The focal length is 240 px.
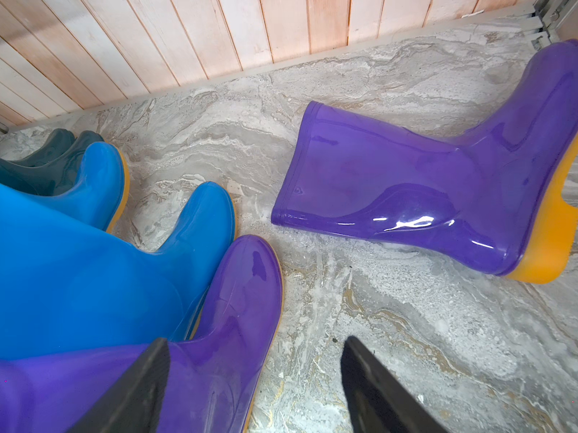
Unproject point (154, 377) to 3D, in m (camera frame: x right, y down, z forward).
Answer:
(-0.045, 0.050, 0.076)

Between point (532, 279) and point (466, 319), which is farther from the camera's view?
point (466, 319)

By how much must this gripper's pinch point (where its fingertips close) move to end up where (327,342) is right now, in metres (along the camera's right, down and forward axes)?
(0.055, 0.089, 0.199)

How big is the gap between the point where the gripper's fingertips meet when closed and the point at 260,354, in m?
0.196

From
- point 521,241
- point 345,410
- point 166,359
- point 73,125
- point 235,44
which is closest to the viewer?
point 166,359

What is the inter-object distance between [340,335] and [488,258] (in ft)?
0.532

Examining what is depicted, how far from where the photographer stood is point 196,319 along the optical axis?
0.944ft

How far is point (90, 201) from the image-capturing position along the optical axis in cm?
28.9

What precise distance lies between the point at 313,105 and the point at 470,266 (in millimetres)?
249

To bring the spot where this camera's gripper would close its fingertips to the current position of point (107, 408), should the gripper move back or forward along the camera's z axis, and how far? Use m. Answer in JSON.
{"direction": "back", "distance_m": 0.038}

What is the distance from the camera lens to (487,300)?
28.7 centimetres

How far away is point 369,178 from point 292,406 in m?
0.258

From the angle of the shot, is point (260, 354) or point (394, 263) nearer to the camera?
point (260, 354)

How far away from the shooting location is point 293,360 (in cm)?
29.2

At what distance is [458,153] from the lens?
0.278 meters

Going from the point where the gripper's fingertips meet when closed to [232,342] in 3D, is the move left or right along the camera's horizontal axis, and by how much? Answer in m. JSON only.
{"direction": "left", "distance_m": 0.045}

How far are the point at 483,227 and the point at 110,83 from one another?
673 millimetres

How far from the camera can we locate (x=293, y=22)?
16.02 inches

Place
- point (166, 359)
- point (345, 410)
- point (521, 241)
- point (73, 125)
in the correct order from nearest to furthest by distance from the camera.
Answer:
point (166, 359) → point (521, 241) → point (345, 410) → point (73, 125)

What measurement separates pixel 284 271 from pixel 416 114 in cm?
27.5

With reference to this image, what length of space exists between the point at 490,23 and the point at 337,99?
0.760ft

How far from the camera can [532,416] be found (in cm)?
25.6

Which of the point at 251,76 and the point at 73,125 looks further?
the point at 73,125

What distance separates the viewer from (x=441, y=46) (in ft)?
1.284

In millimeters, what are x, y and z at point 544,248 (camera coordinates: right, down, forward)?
(220, 26, 245)

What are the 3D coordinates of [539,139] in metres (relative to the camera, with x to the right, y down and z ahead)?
(0.233, -0.068, 0.263)

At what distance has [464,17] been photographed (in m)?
0.413
